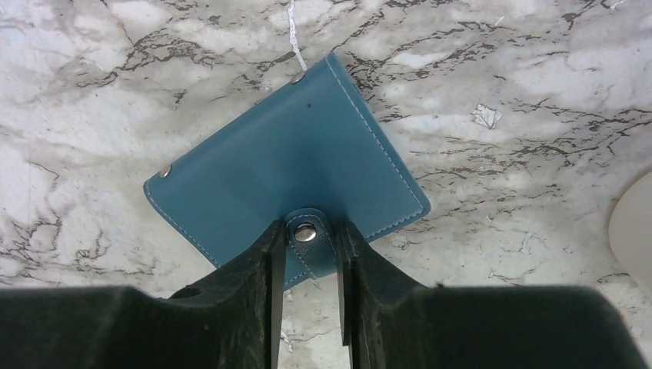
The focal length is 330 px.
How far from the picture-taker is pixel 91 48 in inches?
5.57

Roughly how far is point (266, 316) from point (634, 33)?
0.521 ft

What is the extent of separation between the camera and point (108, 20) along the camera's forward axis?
13.7 cm

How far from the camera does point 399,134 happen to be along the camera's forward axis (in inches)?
5.59

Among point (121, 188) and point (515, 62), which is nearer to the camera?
point (515, 62)

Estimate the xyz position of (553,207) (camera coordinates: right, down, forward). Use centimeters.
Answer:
(10.0, 0.9, 14.7)

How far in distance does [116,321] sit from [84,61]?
157mm

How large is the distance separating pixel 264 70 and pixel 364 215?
0.241ft

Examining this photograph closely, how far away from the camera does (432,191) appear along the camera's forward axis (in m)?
0.15

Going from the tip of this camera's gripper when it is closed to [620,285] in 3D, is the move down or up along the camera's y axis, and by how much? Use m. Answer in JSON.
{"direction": "down", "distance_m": 0.029}

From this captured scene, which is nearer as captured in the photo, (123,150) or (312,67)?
(312,67)

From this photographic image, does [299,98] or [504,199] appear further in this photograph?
[504,199]

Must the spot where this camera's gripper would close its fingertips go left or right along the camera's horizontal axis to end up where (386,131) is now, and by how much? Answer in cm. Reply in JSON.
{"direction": "right", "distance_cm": 3.1}

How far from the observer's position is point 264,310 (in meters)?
0.09

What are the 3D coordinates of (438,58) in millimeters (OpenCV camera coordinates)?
(43, -50, 129)

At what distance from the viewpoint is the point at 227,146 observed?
0.13 meters

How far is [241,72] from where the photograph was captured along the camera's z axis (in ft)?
0.46

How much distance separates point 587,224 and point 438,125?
0.271 feet

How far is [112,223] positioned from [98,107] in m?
0.06

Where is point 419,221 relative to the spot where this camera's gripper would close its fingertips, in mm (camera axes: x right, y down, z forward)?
(49, -2, 7)

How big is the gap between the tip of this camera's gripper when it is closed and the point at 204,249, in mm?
51

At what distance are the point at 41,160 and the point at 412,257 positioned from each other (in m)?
0.19

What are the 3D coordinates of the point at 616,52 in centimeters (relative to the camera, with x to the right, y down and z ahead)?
(10.7, -5.0, 12.2)

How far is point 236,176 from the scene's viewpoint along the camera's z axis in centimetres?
13.7

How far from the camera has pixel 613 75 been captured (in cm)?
12.5
